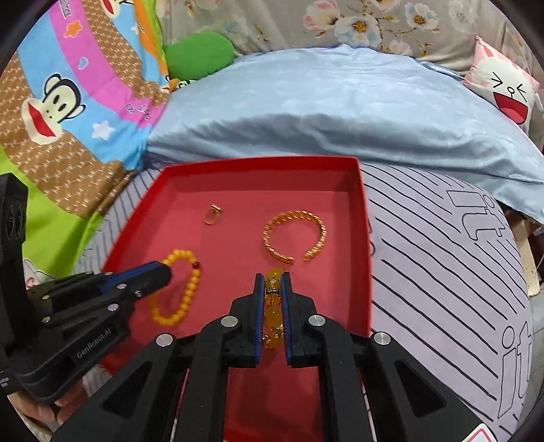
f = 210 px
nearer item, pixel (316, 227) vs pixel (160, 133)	pixel (316, 227)
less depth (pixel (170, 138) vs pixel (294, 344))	pixel (294, 344)
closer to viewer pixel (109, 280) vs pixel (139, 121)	pixel (109, 280)
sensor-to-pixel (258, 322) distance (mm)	77
